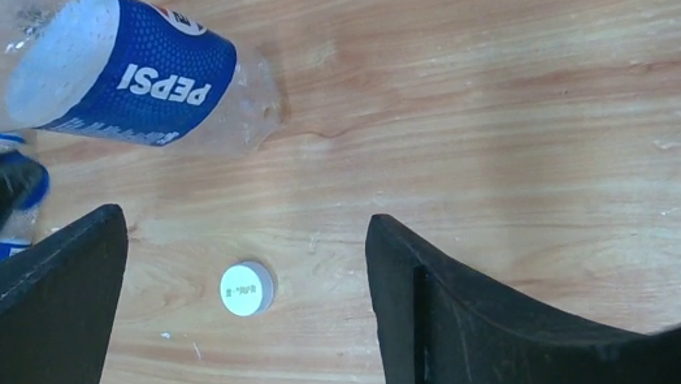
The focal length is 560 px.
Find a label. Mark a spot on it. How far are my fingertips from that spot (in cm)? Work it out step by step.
Where the fingertips would meet: at (243, 219), depth ≈ 14.9 cm
Label: at (155, 95), depth ≈ 23.4 cm
Forward = object depth - fingertip depth = 23.4 - 14.9 = 8.5 cm
Right of the fingertips ≈ -4.0 cm
Down from the fingertips ≈ -4.1 cm
Distance = sqrt(forward^2 + right^2 + down^2) = sqrt(8.5^2 + (-4.0)^2 + (-4.1)^2) = 10.2 cm
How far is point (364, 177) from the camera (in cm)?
29.6
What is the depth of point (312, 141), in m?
0.312
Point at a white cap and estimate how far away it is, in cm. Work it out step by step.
Location: (246, 288)
Opposite edges: (221, 297), (273, 280)
Size in the image = sqrt((273 - 221)^2 + (297 - 280)^2) = 55 px
Physical size ≈ 3.2 cm
Depth = focal length * physical size / size in the image = 560 * 3.2 / 55 = 32.6 cm
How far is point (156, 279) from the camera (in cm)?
36.4
